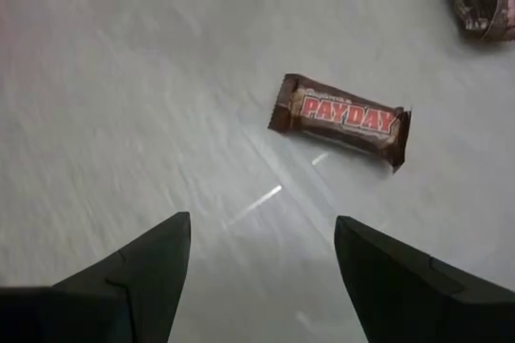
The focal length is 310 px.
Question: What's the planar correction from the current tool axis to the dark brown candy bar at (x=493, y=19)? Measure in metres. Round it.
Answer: Move 0.16 m right and 0.08 m up.

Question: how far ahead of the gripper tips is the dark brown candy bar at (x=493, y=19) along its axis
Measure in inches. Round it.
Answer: 5 in along the approach axis.

